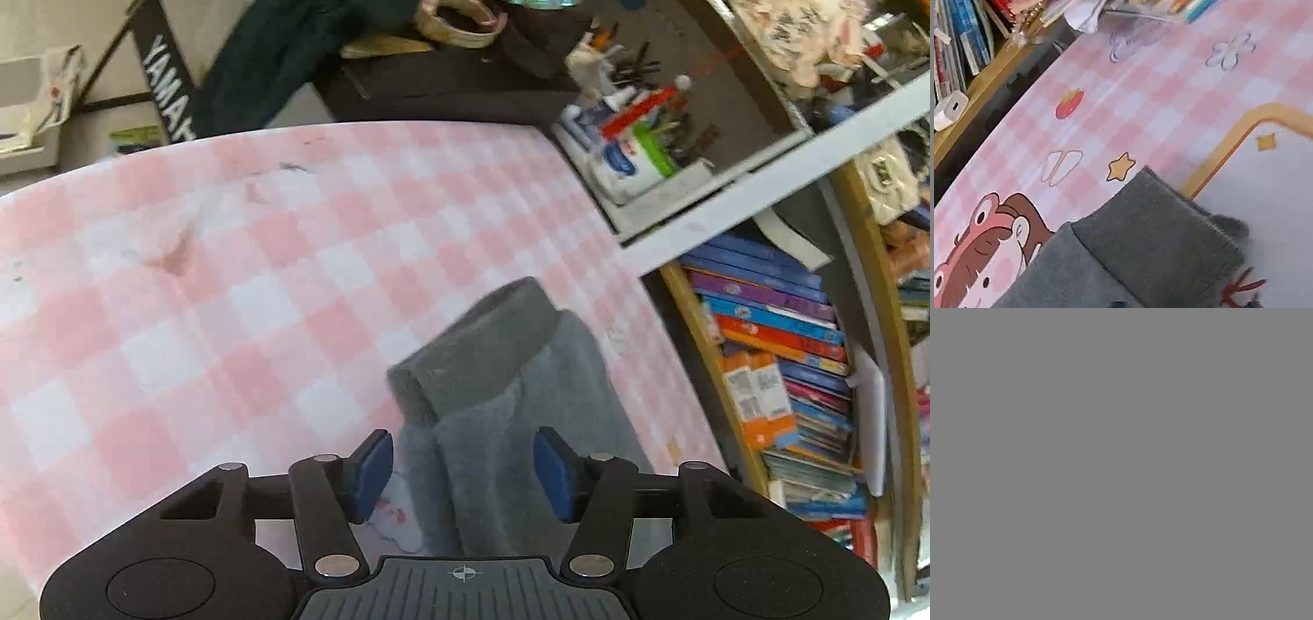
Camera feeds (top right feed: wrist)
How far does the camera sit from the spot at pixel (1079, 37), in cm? 50.6
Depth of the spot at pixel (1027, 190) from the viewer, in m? 0.359
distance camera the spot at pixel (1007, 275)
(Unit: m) 0.306
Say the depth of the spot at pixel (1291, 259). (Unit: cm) 17.4
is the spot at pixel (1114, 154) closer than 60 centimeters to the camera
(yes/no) yes
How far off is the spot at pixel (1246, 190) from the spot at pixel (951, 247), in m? 0.330
